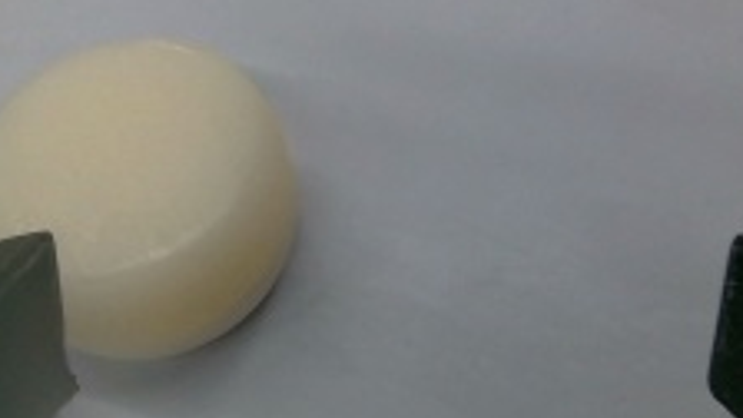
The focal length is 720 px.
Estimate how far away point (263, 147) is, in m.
0.143
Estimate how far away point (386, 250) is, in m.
0.163
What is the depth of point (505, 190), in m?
0.166
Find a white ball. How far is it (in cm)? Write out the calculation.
Pixel: (127, 157)
Edge pixels: (37, 84), (252, 306)
Apparent span = √((252 - 37)² + (306 - 84)²) = 309 px
Actual span ≈ 6.5 cm
Depth = focal length × actual span / apparent span = 720 × 6.5 / 309 = 15.1 cm
